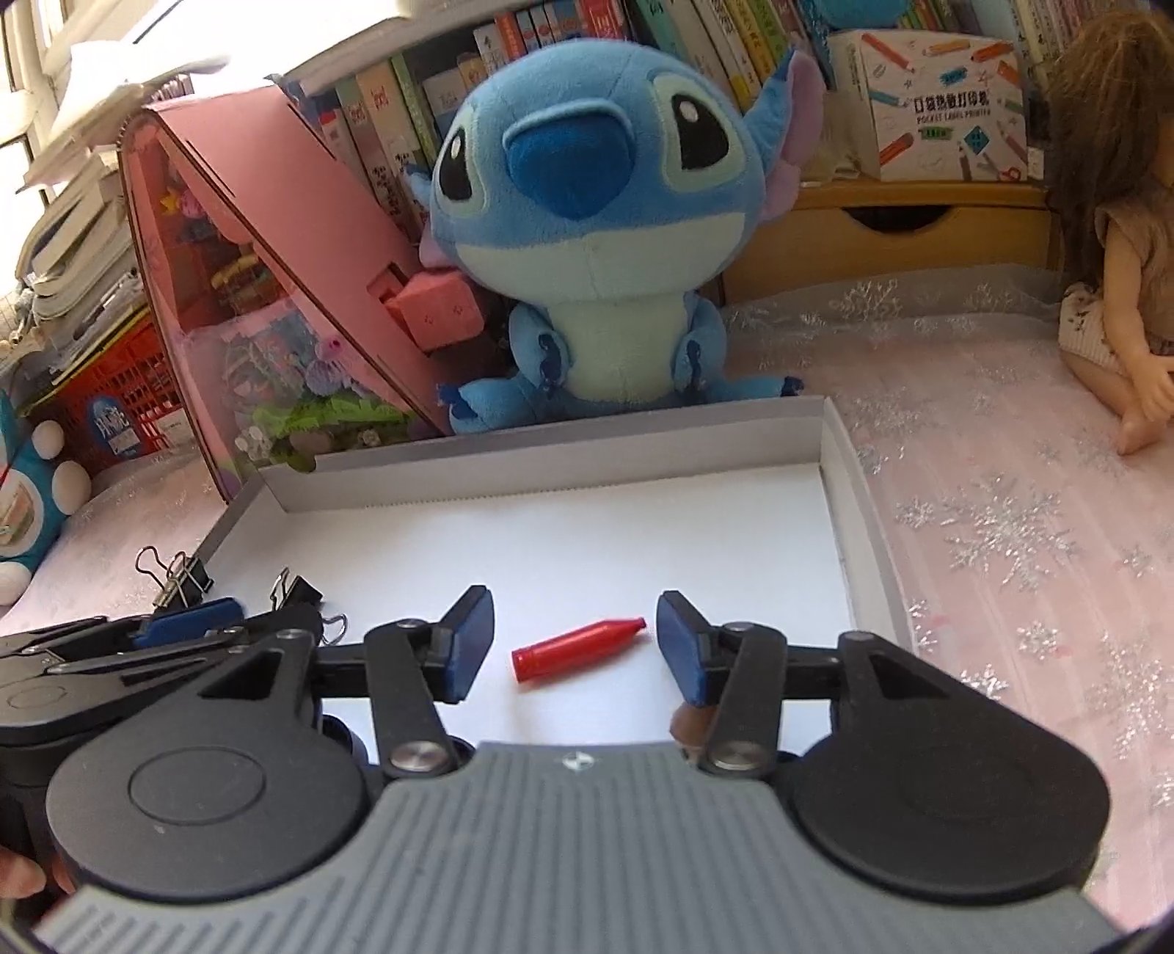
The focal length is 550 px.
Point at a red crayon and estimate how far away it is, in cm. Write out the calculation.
Pixel: (580, 647)
Endpoints: (514, 670), (645, 626)
Size in pixels = √((645 − 514)² + (670 − 626)²) = 138 px
Actual size ≈ 4.5 cm
Depth = focal length × actual size / size in pixels = 550 × 4.5 / 138 = 17.9 cm
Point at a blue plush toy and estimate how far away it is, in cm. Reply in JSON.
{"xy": [596, 180], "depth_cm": 17.6}
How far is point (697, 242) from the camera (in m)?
0.20
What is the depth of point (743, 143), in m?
0.19
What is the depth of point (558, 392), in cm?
23.9
